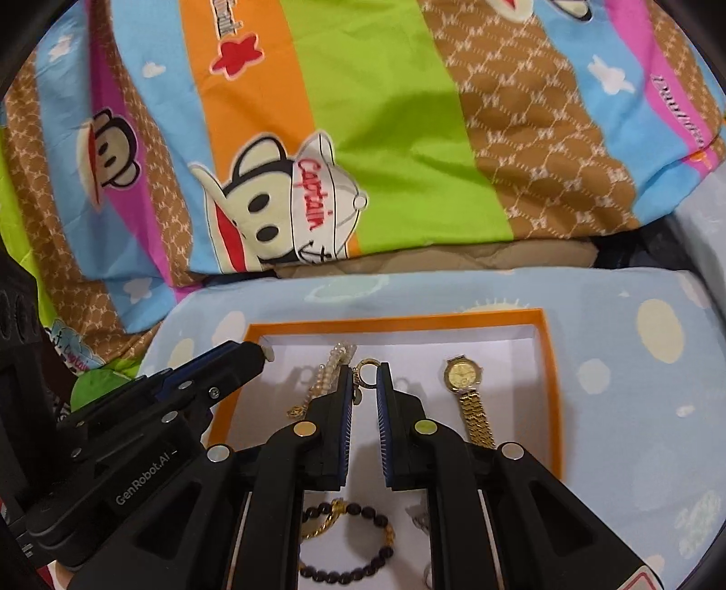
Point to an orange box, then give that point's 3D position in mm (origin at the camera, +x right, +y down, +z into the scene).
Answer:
(399, 322), at (22, 11, 172)

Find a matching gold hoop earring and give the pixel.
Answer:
(366, 361)

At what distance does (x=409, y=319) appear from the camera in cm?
16.8

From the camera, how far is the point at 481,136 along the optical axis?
0.722 ft

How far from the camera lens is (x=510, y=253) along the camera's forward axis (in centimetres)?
24.4

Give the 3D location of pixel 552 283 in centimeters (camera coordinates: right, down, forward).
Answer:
(13.9, -1.6, 17.4)

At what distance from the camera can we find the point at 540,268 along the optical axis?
18.7cm

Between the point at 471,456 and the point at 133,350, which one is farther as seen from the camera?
the point at 133,350

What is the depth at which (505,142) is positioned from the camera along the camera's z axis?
0.210 m

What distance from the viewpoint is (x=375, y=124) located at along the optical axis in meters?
0.233

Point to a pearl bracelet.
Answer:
(331,368)

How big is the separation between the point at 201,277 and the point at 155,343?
126 mm

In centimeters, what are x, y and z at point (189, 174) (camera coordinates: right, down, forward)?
(-23.5, -17.6, 29.7)

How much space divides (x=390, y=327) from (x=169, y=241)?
418mm

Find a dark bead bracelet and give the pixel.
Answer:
(354, 545)

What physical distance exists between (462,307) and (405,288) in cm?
4.7

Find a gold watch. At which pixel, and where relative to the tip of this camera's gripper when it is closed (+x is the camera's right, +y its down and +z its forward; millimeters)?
[463, 377], offset (57, 6, 26)

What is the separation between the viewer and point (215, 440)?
0.528ft

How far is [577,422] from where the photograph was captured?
11.6 cm

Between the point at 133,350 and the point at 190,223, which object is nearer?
the point at 190,223

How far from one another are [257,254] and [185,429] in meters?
0.278

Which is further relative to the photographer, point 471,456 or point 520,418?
point 520,418
